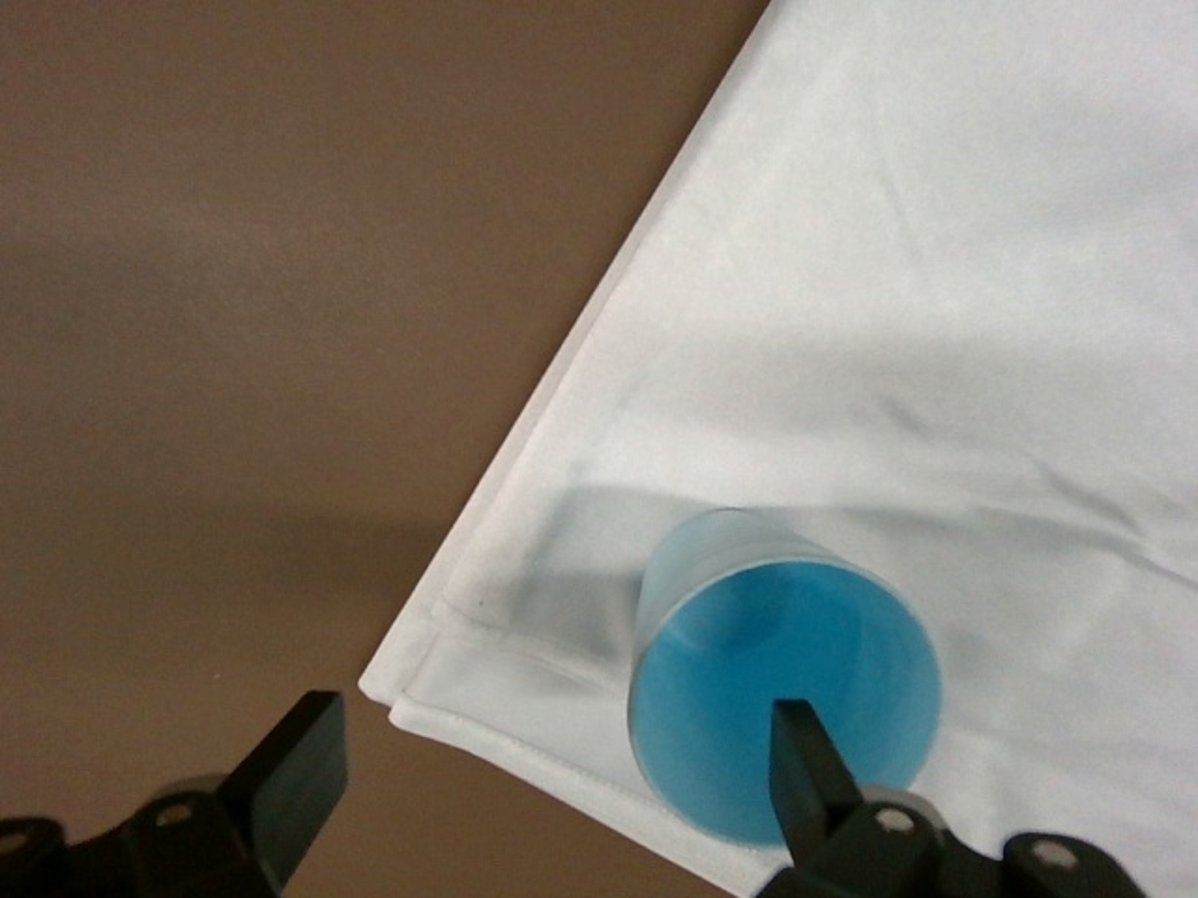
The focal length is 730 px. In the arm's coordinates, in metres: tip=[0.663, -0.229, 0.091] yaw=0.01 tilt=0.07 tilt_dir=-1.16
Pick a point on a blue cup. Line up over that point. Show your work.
Blue cup: pixel (749, 651)
Spot straight below the gripper: (568, 598)
Gap right in the image ~ 0.062 m
Gap up in the image ~ -0.019 m
Image right, in the arm's axes = (cos(yaw), sin(yaw)) = (cos(0.01), sin(0.01)) = (1.000, 0.010)
Image up, in the arm's axes = (-sin(yaw), cos(yaw)) = (-0.010, 1.000)
Move = gap right * image right + gap up * image up = 0.062 * (1.000, 0.010) + (-0.019) * (-0.010, 1.000) = (0.062, -0.018) m
New position = tip + move = (0.663, -0.229) + (0.062, -0.018) = (0.725, -0.247) m
Length of the move = sqrt(0.062**2 + (-0.018)**2) = 0.065 m
Lined up before the move (within 0.02 m)? 0.065 >= 0.02, so no
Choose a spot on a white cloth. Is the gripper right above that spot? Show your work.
White cloth: pixel (935, 281)
Spot straight below the gripper: (568, 598)
Gap right in the image ~ 0.123 m
Gap up in the image ~ 0.105 m
Image right, in the arm's axes = (cos(yaw), sin(yaw)) = (cos(0.01), sin(0.01)) = (1.000, 0.010)
Image up, in the arm's axes = (-sin(yaw), cos(yaw)) = (-0.010, 1.000)
Move = gap right * image right + gap up * image up = 0.123 * (1.000, 0.010) + 0.105 * (-0.010, 1.000) = (0.122, 0.106) m
New position = tip + move = (0.663, -0.229) + (0.122, 0.106) = (0.785, -0.123) m
Length of the move = sqrt(0.122**2 + 0.106**2) = 0.162 m
Lined up (within 0.02 m)? 0.162 >= 0.02, so no
